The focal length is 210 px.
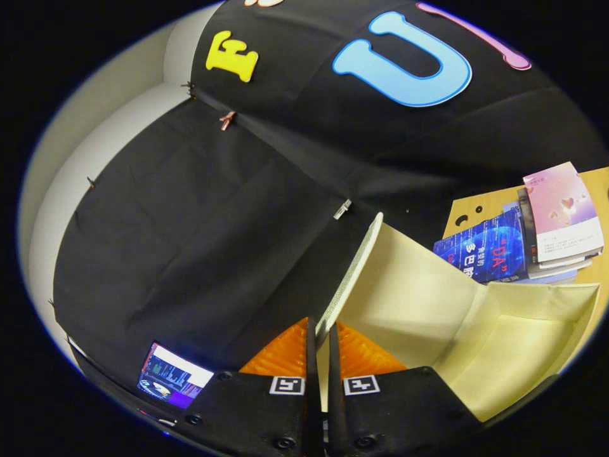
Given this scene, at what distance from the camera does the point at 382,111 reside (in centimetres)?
50.1

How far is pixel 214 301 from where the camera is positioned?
66.6cm

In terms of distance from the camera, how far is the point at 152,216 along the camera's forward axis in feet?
2.27

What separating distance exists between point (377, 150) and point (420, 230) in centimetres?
46.5

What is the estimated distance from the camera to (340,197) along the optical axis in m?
0.89

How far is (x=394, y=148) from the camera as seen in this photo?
0.62 meters

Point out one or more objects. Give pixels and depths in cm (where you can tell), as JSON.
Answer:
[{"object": "black cloth wall", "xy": [198, 222], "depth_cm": 73.0}, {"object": "small lit screen", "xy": [172, 377]}, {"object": "box", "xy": [514, 343]}, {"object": "wooden table", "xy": [600, 183]}]

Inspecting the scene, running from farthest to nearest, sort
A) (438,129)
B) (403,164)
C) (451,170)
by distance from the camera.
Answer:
1. (403,164)
2. (451,170)
3. (438,129)

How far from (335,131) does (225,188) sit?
1.624 ft

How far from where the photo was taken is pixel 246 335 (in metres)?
0.66

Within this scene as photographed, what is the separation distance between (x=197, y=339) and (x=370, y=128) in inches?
41.86

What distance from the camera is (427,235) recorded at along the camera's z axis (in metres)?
0.84

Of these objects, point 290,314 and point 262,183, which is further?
point 262,183

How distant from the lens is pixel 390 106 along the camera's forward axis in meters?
0.47

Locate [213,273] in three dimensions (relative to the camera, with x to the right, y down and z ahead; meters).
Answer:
(-0.335, 0.184, 0.692)

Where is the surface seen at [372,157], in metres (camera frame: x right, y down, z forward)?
(0.254, -0.317, 0.733)

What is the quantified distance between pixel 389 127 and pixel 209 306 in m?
0.93
